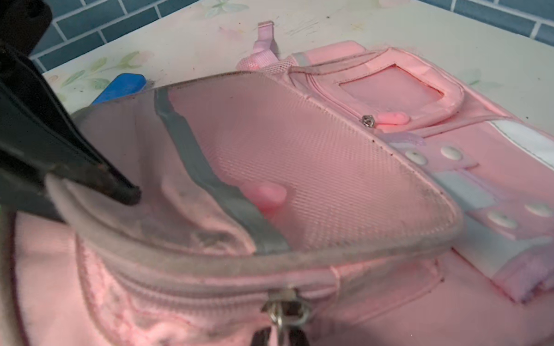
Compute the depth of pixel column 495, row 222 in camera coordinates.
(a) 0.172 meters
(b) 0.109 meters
(a) 0.172 meters
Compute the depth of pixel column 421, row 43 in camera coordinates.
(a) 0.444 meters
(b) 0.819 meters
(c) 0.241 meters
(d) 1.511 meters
(a) 0.444 meters
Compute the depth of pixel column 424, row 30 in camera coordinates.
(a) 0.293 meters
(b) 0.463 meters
(b) 0.463 meters
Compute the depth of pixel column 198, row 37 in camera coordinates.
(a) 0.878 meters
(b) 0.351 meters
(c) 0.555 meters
(c) 0.555 meters
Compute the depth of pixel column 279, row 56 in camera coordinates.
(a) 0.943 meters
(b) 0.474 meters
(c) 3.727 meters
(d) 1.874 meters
(b) 0.474 meters
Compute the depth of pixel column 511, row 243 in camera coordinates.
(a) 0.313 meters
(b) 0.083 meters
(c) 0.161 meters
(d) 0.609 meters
(c) 0.161 meters
